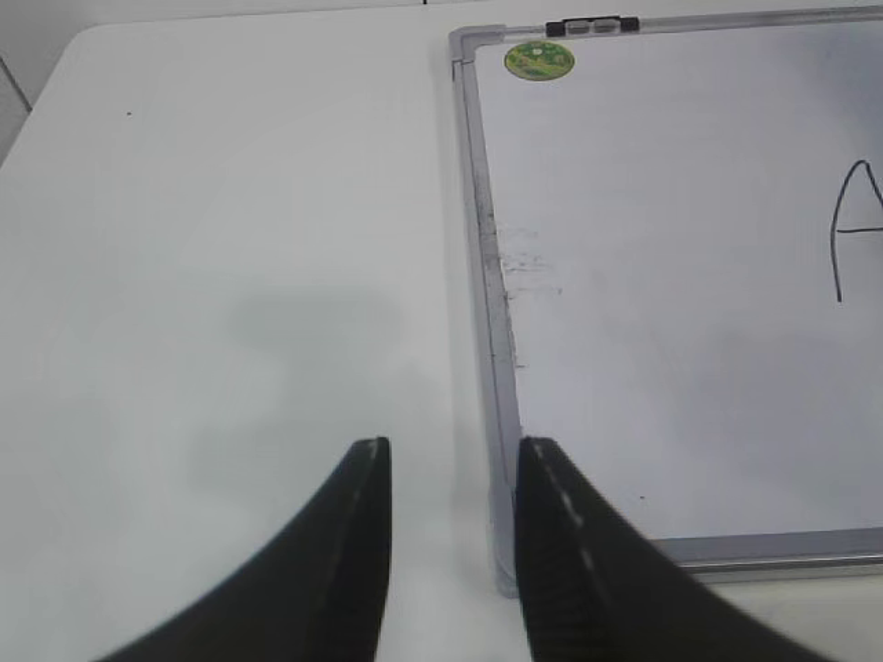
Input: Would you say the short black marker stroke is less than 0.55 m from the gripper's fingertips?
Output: Yes.
